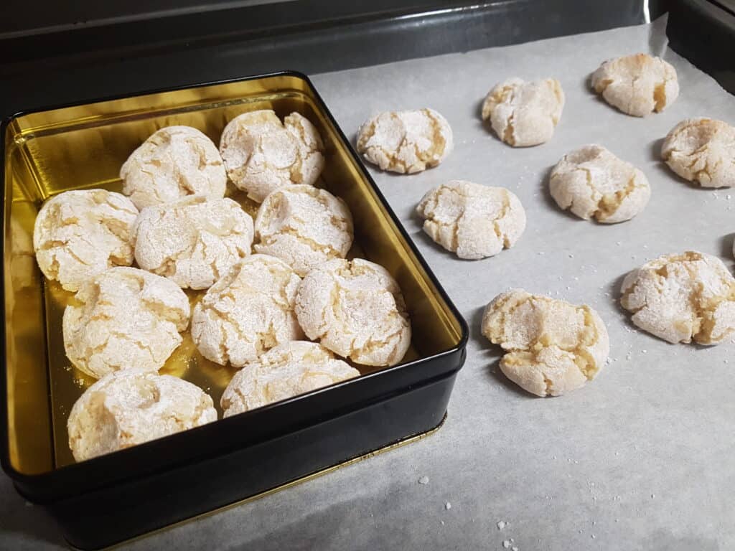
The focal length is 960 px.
**what is distance of the round cookie near (134,411) to the camera
Reply in plain English.**
Around 31.4 cm.

**Let me know the length of the round cookie near (134,411). Reply in plain English.**
Best guess, 4.8 cm.

